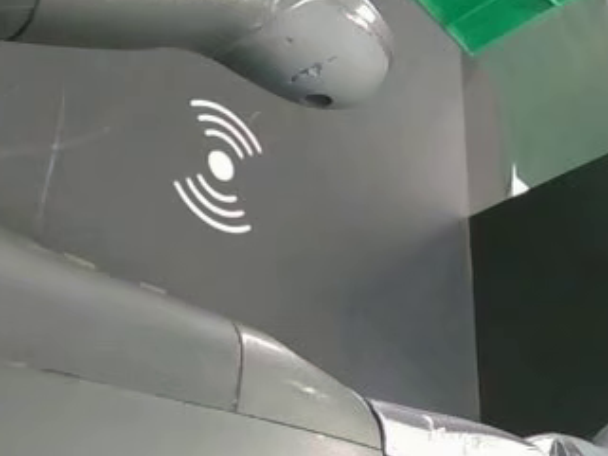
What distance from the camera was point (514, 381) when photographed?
334 mm

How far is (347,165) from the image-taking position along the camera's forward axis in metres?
0.339

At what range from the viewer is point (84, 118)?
0.828 feet

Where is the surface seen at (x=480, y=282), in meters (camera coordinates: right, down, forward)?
(0.083, 0.026, 0.373)

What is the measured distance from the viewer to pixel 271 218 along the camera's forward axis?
0.960 feet

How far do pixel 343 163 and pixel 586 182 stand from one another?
0.365ft

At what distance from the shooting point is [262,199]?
0.964ft

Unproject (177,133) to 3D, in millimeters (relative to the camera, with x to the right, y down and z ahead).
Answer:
(-38, -30, 277)

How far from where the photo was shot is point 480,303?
0.367 meters

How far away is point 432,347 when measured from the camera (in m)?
0.332

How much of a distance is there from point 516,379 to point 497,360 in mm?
14

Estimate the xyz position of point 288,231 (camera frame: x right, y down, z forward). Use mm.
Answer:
(-4, 2, 297)

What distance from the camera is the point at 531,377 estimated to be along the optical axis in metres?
0.328

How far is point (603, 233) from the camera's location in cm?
33.6
